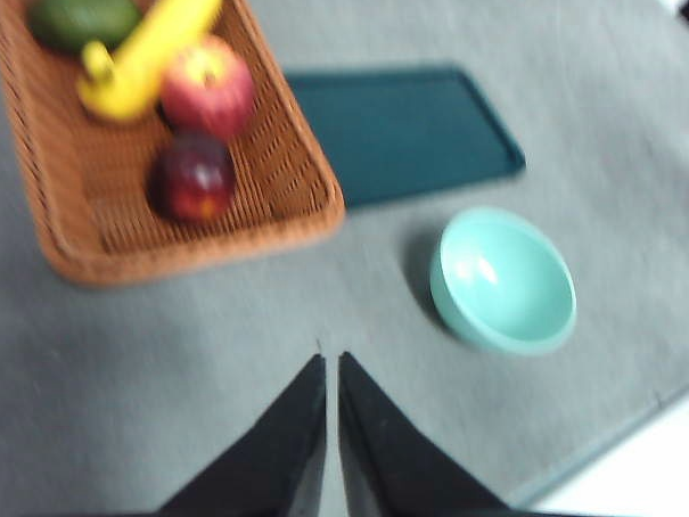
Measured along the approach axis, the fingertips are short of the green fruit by 32.1 centimeters.
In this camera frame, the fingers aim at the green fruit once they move up.
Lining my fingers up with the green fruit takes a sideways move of 19.0 centimeters to the left.
